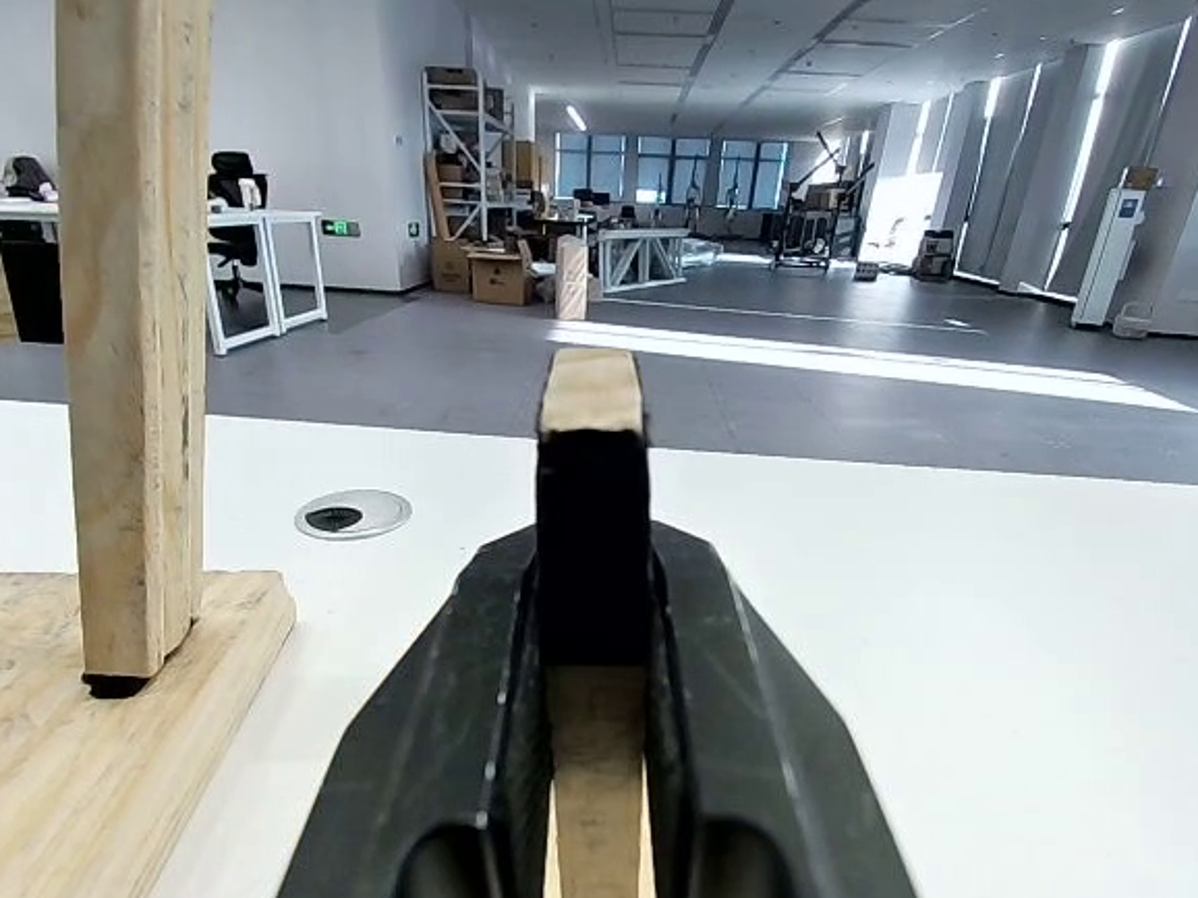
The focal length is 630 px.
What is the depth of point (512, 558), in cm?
8.2
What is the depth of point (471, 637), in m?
0.069
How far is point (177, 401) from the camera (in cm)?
16.3
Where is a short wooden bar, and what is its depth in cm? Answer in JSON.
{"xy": [591, 413], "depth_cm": 6.7}
